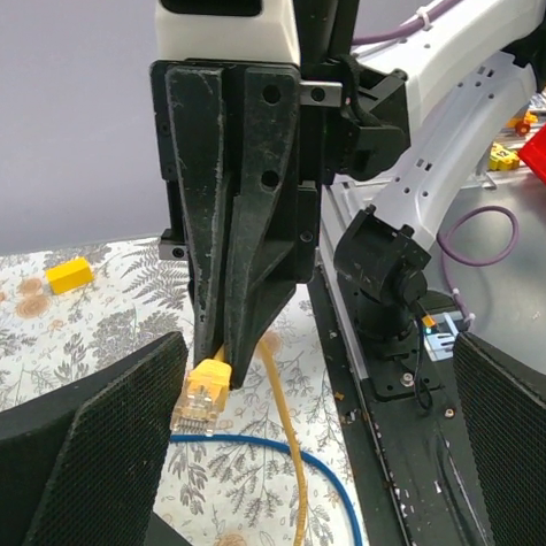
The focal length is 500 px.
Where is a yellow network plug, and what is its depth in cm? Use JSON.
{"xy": [202, 399], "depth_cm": 14.1}
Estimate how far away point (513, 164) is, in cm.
83.8
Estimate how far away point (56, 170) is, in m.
0.697
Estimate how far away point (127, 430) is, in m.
0.105
